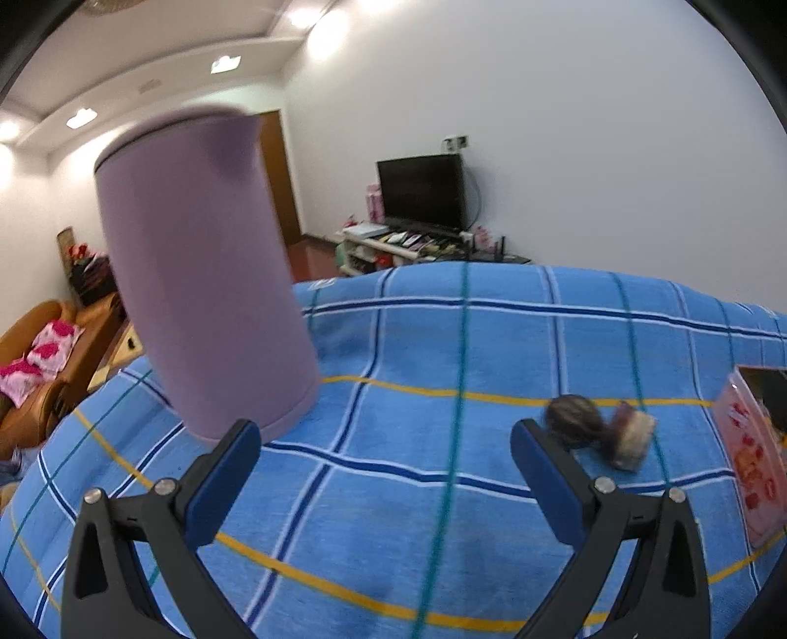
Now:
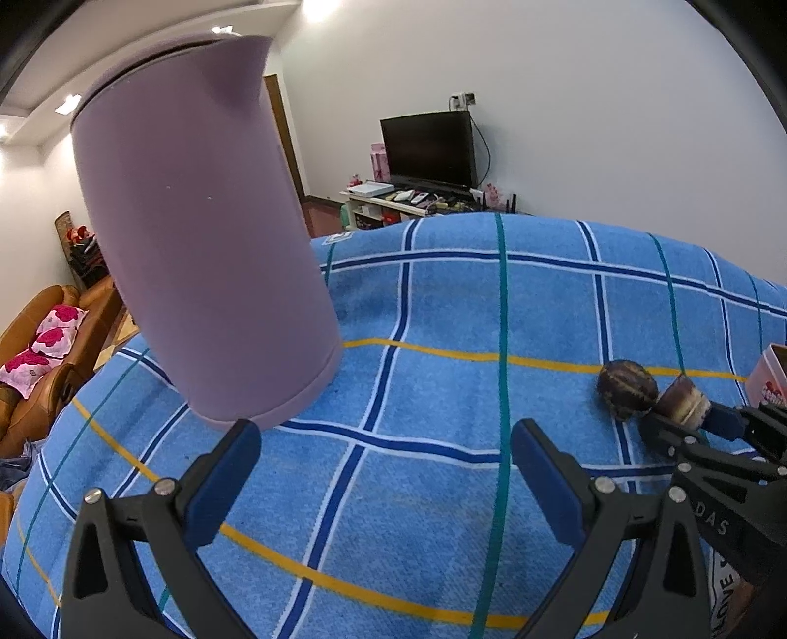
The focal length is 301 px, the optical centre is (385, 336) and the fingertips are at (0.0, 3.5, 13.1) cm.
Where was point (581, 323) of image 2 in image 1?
[536, 360]
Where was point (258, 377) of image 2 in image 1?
[245, 403]
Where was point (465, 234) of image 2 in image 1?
[432, 282]
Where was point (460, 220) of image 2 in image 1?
[430, 270]
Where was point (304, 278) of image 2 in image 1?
[288, 319]
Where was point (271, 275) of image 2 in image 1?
[258, 319]
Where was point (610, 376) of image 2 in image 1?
[555, 409]
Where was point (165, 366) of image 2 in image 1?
[165, 389]
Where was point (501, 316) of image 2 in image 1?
[460, 356]
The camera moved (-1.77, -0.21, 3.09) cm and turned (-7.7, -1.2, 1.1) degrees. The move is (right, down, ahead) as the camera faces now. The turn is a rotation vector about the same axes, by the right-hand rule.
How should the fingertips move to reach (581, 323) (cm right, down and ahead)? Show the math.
In image 1: (536, 360)
Lens distortion: too large to triangulate
Depth by eye ~ 18.3 cm
Right of the camera ~ 14.1 cm
Down from the camera ~ -1.0 cm
Offset = (right, down, depth) - fingertips = (14.1, -1.0, 18.3) - (0.0, 3.5, 13.1) = (14.1, -4.5, 5.2) cm
Would closing now pinch that exact spot? no
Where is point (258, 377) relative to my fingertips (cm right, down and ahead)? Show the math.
In image 1: (245, 403)
Lens distortion: too large to triangulate
Depth by eye ~ 16.3 cm
Right of the camera ~ -7.3 cm
Down from the camera ~ 2.4 cm
Offset = (right, down, depth) - fingertips = (-7.3, 2.4, 16.3) - (0.0, 3.5, 13.1) = (-7.3, -1.1, 3.2) cm
Would closing now pinch that exact spot? no
